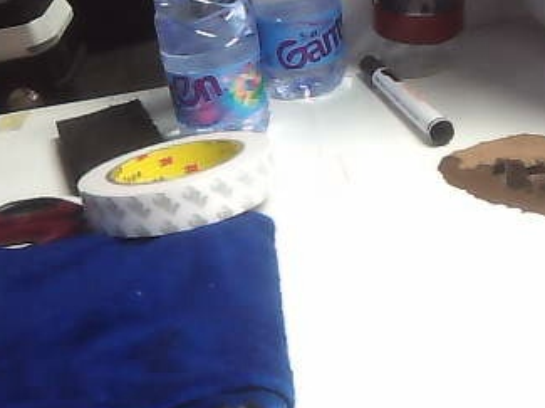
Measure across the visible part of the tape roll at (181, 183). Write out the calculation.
True size ≈ 10.9 cm
Edges: (86, 208), (268, 162)
Size in the image = √((268 - 86)² + (208 - 162)²) = 188 px
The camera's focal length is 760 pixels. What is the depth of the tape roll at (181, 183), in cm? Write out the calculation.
Depth = focal length · true size / size in the image = 760 · 10.9 / 188 = 44.1 cm
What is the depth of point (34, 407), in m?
0.336
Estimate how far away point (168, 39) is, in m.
0.509
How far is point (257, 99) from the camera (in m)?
0.528
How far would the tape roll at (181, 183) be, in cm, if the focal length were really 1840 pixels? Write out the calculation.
Depth = focal length · true size / size in the image = 1840 · 10.9 / 188 = 106.7 cm
